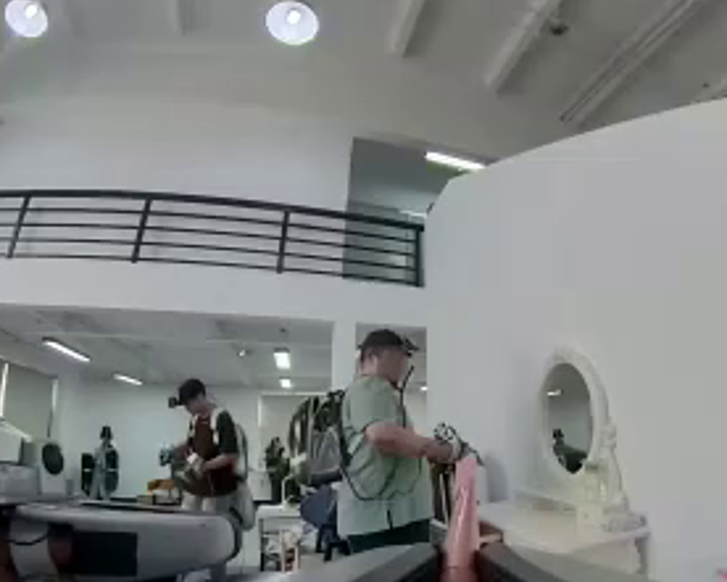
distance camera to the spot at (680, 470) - 1.02 m.
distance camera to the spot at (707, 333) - 1.03 m.
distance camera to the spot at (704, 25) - 3.44 m.
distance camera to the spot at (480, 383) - 2.68 m.
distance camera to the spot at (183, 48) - 4.96 m.
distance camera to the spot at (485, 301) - 2.78 m.
